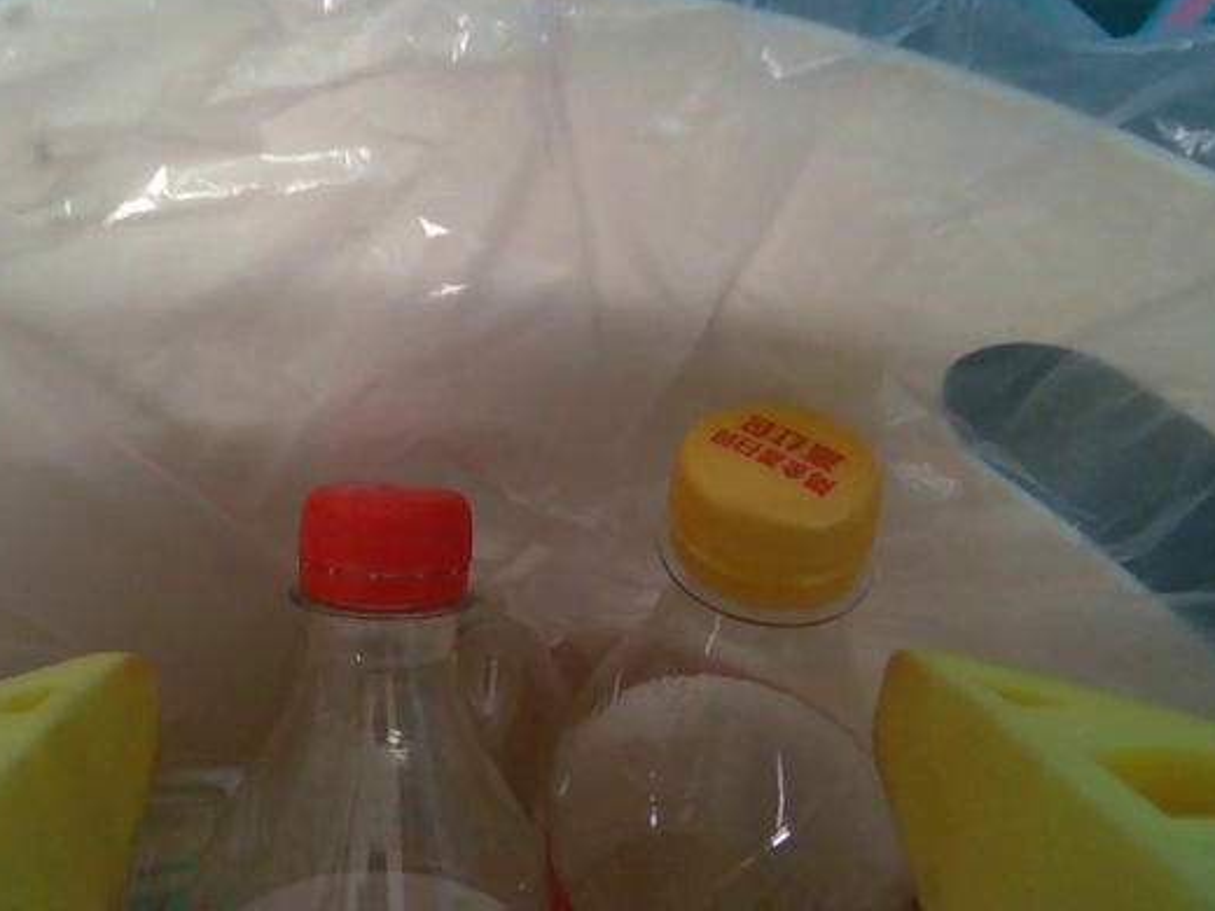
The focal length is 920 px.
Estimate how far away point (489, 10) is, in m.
0.111
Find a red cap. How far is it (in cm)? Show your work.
Pixel: (386, 547)
Edge pixels: (300, 547), (470, 547)
Size in the image = 470 − 300 = 170 px
True size ≈ 2.9 cm
Depth = focal length × true size ÷ size in the image = 920 × 2.9 ÷ 170 = 15.7 cm
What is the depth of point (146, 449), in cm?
14.7
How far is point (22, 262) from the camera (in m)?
0.117
